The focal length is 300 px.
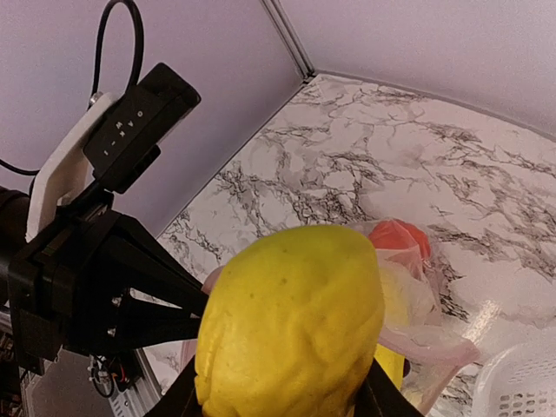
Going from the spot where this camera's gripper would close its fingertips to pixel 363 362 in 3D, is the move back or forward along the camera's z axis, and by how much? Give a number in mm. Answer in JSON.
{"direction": "back", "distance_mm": 26}

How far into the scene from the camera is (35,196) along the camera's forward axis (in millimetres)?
97

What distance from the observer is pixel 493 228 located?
315 millimetres

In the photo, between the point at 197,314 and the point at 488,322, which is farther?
the point at 488,322

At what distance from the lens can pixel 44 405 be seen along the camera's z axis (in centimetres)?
50.9

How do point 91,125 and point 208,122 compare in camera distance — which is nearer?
point 91,125

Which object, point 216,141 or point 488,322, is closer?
point 488,322

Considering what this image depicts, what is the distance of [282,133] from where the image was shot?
0.623 m

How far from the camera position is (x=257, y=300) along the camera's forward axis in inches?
2.63

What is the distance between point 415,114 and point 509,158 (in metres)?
0.190

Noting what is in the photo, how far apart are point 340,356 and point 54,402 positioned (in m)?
0.843

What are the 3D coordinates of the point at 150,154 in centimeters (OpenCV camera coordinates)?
(-5.0, -2.2, 11.7)

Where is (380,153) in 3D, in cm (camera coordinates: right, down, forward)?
(18.3, -8.7, 47.1)

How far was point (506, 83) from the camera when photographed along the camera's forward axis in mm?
346

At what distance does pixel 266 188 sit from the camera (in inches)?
21.78

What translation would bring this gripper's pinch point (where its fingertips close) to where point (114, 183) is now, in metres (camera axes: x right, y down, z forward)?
(-0.064, -0.061, 0.016)

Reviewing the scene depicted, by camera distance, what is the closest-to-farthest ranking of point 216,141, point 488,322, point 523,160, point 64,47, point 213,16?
1. point 488,322
2. point 523,160
3. point 64,47
4. point 213,16
5. point 216,141

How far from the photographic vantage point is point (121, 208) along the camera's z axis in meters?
0.636

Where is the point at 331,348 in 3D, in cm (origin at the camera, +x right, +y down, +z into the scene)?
(1.4, 3.3, 6.4)

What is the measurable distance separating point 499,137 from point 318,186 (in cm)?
32.0

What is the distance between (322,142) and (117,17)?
48.1 centimetres

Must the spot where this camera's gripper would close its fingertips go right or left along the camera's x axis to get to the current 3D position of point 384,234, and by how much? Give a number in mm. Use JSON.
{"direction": "right", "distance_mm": 128}

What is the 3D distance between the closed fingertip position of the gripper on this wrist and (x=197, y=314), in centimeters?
6.5

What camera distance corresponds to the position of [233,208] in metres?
0.565

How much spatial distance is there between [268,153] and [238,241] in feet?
0.662

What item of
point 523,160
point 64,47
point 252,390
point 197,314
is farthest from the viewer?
point 64,47

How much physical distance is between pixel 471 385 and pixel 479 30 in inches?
18.78
